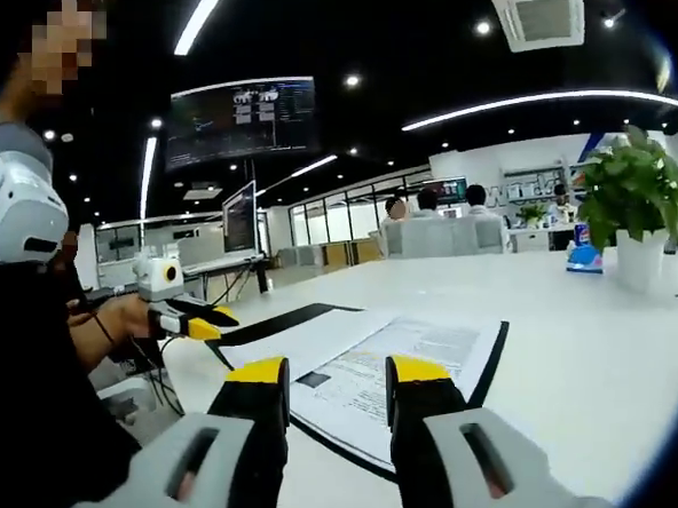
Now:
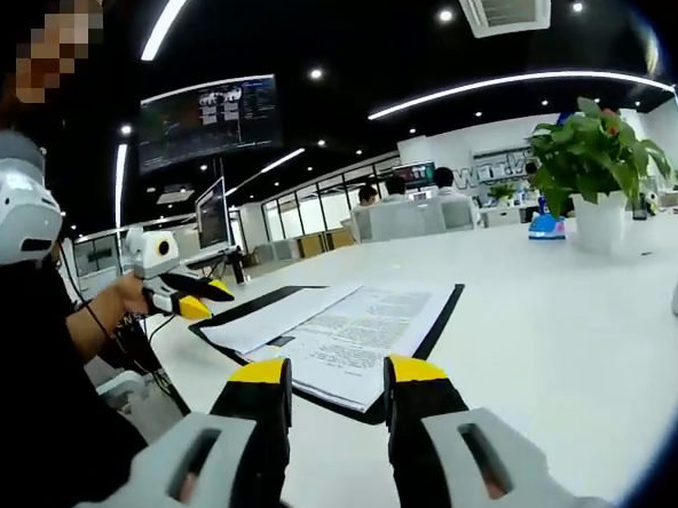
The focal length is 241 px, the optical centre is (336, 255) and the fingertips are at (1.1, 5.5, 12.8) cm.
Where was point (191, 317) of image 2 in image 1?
[200, 337]
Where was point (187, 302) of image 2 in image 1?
[196, 323]
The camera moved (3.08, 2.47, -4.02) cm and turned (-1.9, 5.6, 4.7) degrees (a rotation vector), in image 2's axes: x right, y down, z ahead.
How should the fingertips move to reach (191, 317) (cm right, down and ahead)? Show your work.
In image 1: (200, 337)
Lens distortion: too large to triangulate
Depth by eye ≈ 27.0 cm
Right of the camera ≈ -19.2 cm
Down from the camera ≈ 8.3 cm
From the fingertips = (right, down, depth) − fingertips = (-19.2, 8.3, 27.0) − (1.1, 5.5, 12.8) = (-20.3, 2.8, 14.2) cm
Between the fingers? no
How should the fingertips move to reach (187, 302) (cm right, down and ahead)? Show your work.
In image 1: (196, 323)
Lens distortion: too large to triangulate
Depth by eye ≈ 26.8 cm
Right of the camera ≈ -19.6 cm
Down from the camera ≈ 6.2 cm
From the fingertips = (right, down, depth) − fingertips = (-19.6, 6.2, 26.8) − (1.1, 5.5, 12.8) = (-20.7, 0.7, 14.0) cm
Between the fingers? no
